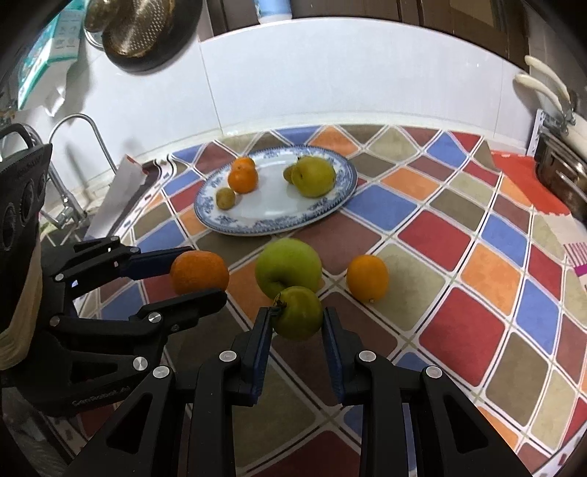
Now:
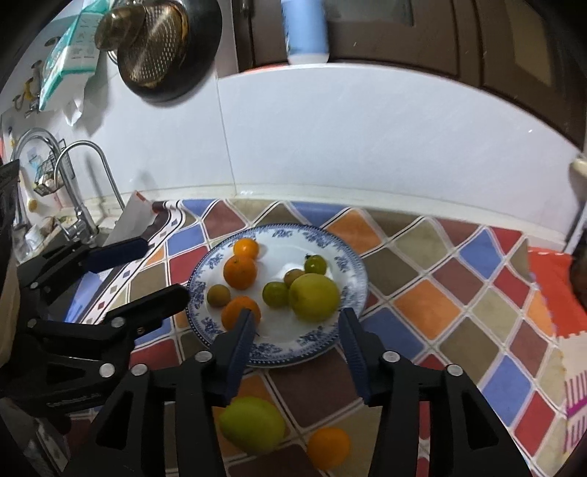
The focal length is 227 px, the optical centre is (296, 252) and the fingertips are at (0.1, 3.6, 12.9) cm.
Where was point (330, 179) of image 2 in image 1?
[305, 108]
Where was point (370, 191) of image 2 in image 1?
[340, 112]
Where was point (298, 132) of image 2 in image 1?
[274, 74]
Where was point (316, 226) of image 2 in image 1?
[300, 144]
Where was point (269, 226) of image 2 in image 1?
[258, 152]
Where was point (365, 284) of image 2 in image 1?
[353, 169]
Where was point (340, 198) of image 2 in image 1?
[316, 121]
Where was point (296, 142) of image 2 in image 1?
[273, 82]
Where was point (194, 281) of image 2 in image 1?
[201, 198]
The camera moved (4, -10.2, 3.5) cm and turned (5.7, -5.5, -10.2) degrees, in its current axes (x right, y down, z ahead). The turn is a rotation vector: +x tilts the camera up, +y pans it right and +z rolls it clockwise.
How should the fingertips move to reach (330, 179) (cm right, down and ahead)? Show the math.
Same point in image 1: (305, 108)
Lens distortion: too large to triangulate
Estimated depth: about 32.9 cm
Right of the camera: about 5.1 cm
Down from the camera: about -10.9 cm
Offset = (right, down, depth) - fingertips = (5.1, -10.9, 32.9) - (0.1, 3.6, 12.9) = (5.0, -14.5, 20.0) cm
Is that point where the fingertips would close? no
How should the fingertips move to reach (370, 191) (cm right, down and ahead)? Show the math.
Same point in image 1: (340, 112)
Lens distortion: too large to triangulate
Estimated depth: about 32.4 cm
Right of the camera: about 11.3 cm
Down from the camera: about -9.3 cm
Offset = (right, down, depth) - fingertips = (11.3, -9.3, 32.4) - (0.1, 3.6, 12.9) = (11.2, -12.9, 19.5) cm
Is that point where the fingertips would close? no
